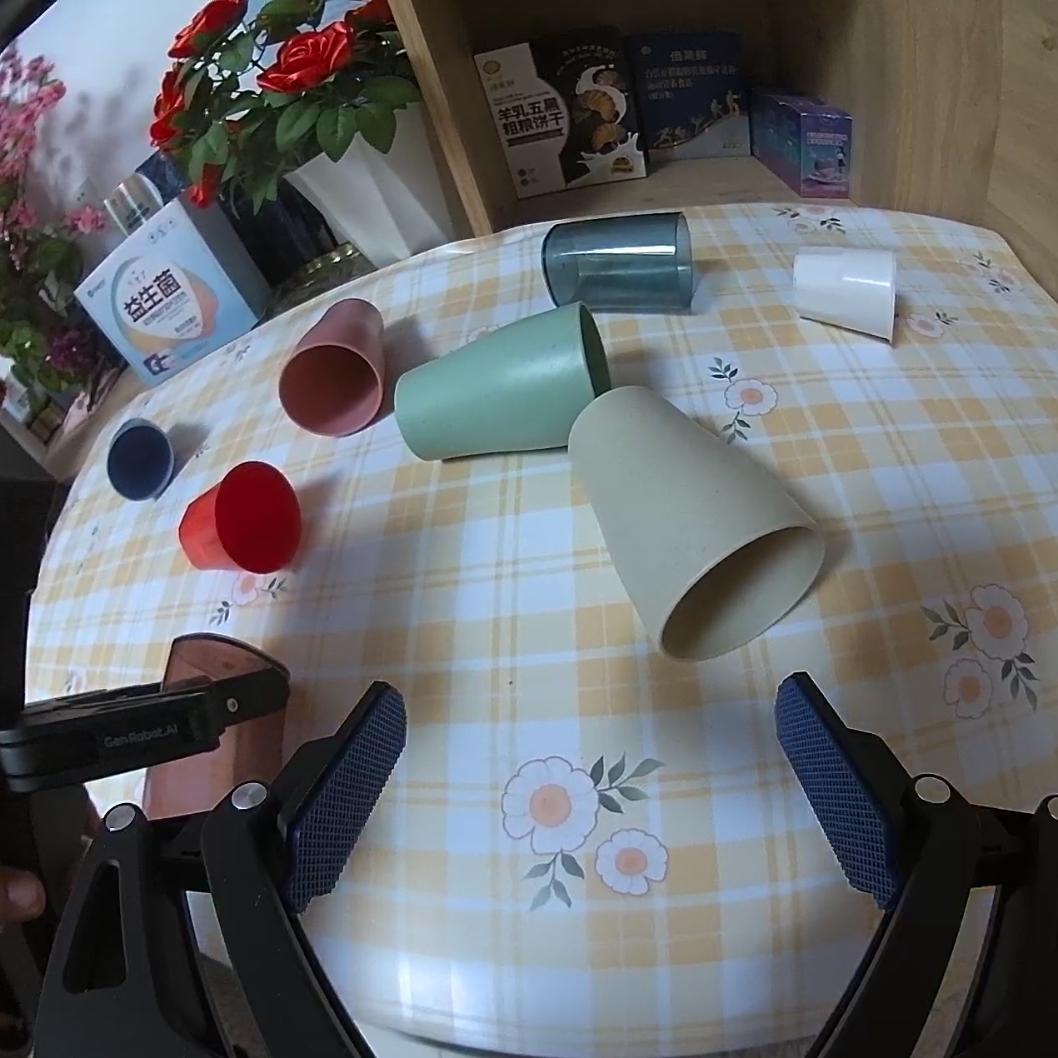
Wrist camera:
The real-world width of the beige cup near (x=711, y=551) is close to 2.4 inches.
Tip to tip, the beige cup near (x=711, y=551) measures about 4.5 inches.
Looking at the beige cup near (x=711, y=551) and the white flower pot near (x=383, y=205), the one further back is the white flower pot.
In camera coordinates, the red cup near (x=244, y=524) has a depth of 9.4 inches.
